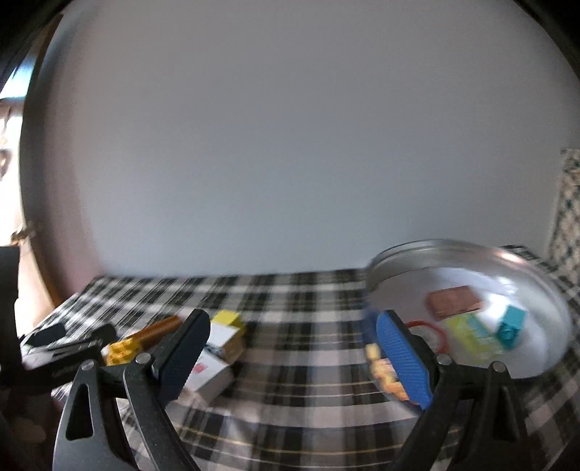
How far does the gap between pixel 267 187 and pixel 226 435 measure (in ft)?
1.046

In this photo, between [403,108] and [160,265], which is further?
[160,265]

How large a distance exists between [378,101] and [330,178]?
15.0cm

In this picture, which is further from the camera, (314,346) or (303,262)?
(303,262)

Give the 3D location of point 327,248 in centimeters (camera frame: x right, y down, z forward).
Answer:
(5.9, 0.0, 36.0)

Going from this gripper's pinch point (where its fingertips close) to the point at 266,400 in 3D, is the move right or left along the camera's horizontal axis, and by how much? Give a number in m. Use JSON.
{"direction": "left", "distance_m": 0.023}

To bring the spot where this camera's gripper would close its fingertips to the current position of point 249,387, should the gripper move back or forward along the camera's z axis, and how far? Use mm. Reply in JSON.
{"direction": "forward", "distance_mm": 44}

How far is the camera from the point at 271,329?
0.250 meters

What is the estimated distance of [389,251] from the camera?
0.263 metres

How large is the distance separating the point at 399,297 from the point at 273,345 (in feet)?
0.536

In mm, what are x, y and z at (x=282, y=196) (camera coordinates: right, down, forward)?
(-14, -81, 335)

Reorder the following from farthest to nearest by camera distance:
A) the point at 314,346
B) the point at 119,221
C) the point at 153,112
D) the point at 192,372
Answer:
the point at 119,221 → the point at 153,112 → the point at 314,346 → the point at 192,372

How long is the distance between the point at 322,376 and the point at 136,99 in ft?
1.742

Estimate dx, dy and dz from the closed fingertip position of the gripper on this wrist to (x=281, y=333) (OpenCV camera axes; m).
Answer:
(-0.013, 0.060, 0.112)

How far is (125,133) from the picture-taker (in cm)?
30.3

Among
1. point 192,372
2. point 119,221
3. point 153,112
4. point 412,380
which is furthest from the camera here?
point 119,221

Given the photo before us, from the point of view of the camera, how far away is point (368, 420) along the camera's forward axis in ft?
0.422

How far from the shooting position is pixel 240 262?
38.0 cm

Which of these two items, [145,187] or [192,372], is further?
[145,187]

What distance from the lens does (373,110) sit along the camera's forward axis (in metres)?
0.273

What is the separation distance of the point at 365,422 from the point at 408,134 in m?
0.372

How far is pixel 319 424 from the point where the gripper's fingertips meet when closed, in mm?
102

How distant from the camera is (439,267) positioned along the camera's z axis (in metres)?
0.288

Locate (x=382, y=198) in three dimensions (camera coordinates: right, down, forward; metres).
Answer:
(0.144, -0.080, 0.324)

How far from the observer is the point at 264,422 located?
137mm

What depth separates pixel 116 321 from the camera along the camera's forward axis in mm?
262

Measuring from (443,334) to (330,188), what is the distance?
0.824 feet
